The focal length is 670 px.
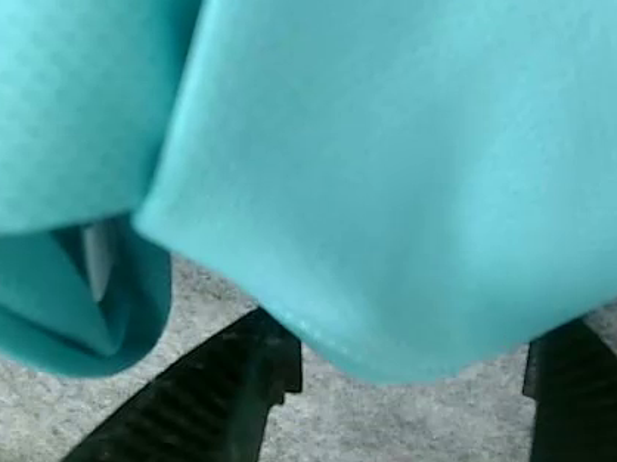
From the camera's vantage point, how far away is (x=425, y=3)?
0.078 meters

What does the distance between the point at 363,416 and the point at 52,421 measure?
0.099 m

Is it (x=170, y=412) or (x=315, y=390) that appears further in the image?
(x=315, y=390)

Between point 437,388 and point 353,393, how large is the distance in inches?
0.80

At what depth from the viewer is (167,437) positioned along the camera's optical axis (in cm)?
9.0

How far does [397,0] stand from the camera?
0.078 meters

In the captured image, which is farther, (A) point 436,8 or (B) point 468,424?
(B) point 468,424

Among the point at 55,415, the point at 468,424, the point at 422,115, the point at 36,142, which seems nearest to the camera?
the point at 36,142

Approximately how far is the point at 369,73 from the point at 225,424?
0.051 m

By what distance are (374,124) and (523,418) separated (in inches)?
3.09

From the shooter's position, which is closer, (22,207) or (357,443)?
(22,207)

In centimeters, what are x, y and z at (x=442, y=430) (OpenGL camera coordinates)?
(2.9, -4.4, -14.7)

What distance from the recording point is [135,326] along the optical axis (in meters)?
0.122

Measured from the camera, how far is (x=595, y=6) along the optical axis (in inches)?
2.97

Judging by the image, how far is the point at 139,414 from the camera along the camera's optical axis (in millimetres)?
94

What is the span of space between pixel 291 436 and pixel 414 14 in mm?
119

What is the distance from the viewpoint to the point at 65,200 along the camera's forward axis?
0.063m

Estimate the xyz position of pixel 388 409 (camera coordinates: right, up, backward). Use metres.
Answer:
(0.018, -0.040, -0.150)

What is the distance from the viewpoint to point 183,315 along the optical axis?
165mm

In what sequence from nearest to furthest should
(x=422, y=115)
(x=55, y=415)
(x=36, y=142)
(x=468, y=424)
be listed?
(x=36, y=142) < (x=422, y=115) < (x=468, y=424) < (x=55, y=415)

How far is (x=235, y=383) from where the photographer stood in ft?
0.330

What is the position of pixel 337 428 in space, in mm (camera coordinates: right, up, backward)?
(7, -47, -160)

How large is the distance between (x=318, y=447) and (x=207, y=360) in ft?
0.235
